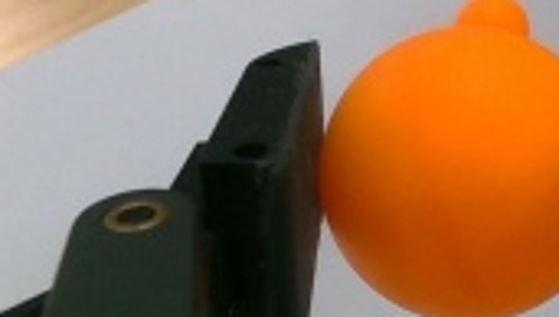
what depth is the point at (174, 210) at
Reply in plain English. Answer: The point at (174, 210) sits 8.1 cm from the camera.
How much is the distance from the point at (227, 80) to the point at (351, 53)? Reply in plain English. Answer: The segment joining the point at (227, 80) and the point at (351, 53) has a length of 6.9 cm.
Between the point at (165, 315) and the point at (96, 53), how far is it? Reply in plain English. Answer: A straight line from the point at (96, 53) to the point at (165, 315) would be 35.6 cm long.
How far away does the point at (142, 96) sit from the point where this was shot? Reply in plain English. Answer: The point at (142, 96) has a depth from the camera of 37.8 cm.
Compute the depth of the point at (96, 53) in camera coordinates. Reply in plain English. Answer: Seen from the camera, the point at (96, 53) lies at a depth of 40.4 cm.
How much more distant than the point at (279, 197) is the point at (351, 53)? Reply in plain English. Answer: Subtracting the depth of the point at (279, 197) from that of the point at (351, 53) gives 31.1 cm.
does the camera sit more than 4 cm from the point at (165, 315)
(yes/no) Answer: Yes.
